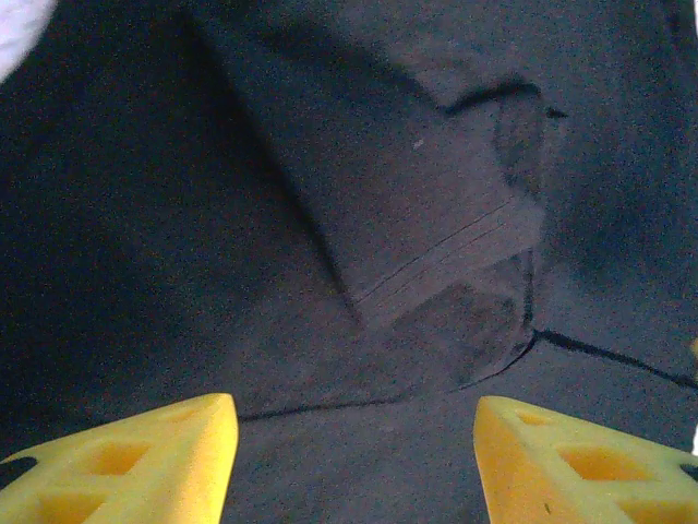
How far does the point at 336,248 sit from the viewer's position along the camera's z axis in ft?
0.46

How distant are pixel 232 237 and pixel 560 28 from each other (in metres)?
0.21

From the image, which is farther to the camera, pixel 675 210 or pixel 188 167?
pixel 675 210

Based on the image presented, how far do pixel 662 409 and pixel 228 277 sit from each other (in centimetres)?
45.4

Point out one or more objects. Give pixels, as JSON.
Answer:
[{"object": "folded sleeve", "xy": [436, 229]}]

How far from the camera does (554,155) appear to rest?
0.23 meters

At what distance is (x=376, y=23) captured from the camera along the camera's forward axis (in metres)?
0.15

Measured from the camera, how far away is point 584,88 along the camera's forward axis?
0.25 m

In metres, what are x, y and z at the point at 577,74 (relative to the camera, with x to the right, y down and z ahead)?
(0.130, -0.106, 0.240)

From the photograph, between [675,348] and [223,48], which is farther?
[675,348]

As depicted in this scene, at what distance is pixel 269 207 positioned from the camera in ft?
0.43

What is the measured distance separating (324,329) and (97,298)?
7.0cm

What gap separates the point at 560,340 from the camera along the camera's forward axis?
0.26 metres

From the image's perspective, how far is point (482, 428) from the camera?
9.0 centimetres

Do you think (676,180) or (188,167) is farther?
(676,180)

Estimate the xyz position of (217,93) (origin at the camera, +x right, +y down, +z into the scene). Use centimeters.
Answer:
(-3.6, -4.6, 11.6)

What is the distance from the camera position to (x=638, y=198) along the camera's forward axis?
12.39 inches

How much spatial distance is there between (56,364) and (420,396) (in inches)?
5.22
